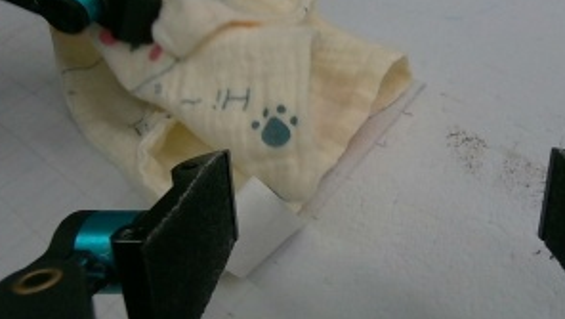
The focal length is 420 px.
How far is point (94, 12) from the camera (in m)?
0.151
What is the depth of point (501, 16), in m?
0.250
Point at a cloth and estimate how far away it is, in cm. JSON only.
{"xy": [254, 83], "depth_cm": 15.2}
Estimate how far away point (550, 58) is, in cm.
22.0
